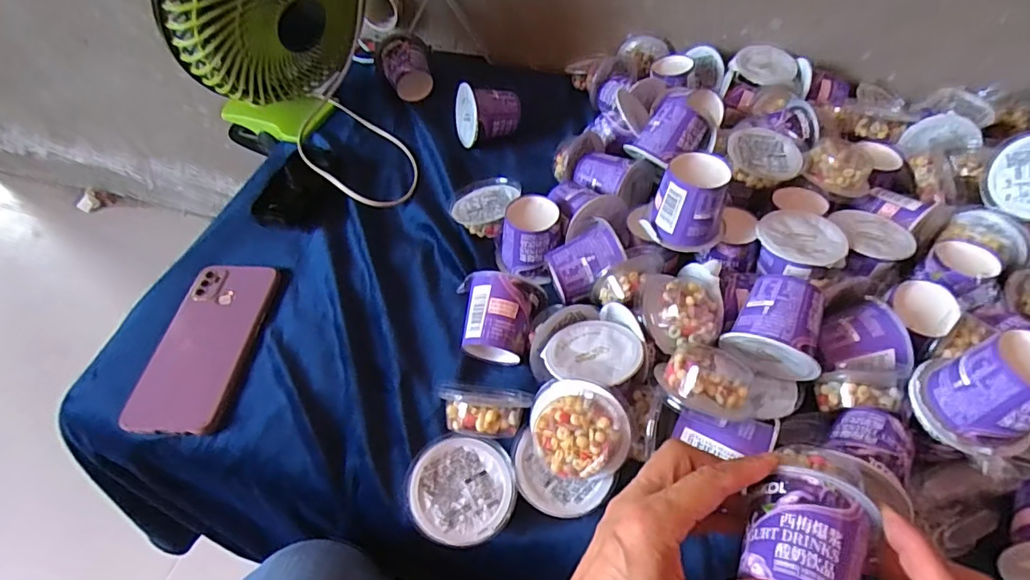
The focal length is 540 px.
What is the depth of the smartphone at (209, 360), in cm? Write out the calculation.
Opposite edges: (250, 265), (160, 434)
Actual size across the line of sight ≈ 16.3 cm
Size in the image = sqrt((250 - 160)^2 + (434 - 265)^2) = 191 px
Distance = focal length * actual size / size in the image = 540 * 16.3 / 191 = 46.1 cm
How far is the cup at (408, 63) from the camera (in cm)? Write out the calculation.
Opposite edges: (405, 32), (405, 101)
Actual size across the line of sight ≈ 8.7 cm
Size in the image = 101 - 32 = 69 px
Distance = focal length * actual size / size in the image = 540 * 8.7 / 69 = 68.1 cm
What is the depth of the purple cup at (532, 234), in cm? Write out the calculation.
Opposite edges: (528, 194), (528, 271)
Actual size across the line of sight ≈ 7.1 cm
Size in the image = 271 - 194 = 77 px
Distance = focal length * actual size / size in the image = 540 * 7.1 / 77 = 49.8 cm
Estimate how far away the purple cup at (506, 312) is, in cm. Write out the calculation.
Opposite edges: (501, 271), (501, 364)
Actual size across the line of sight ≈ 7.5 cm
Size in the image = 364 - 271 = 93 px
Distance = focal length * actual size / size in the image = 540 * 7.5 / 93 = 43.5 cm
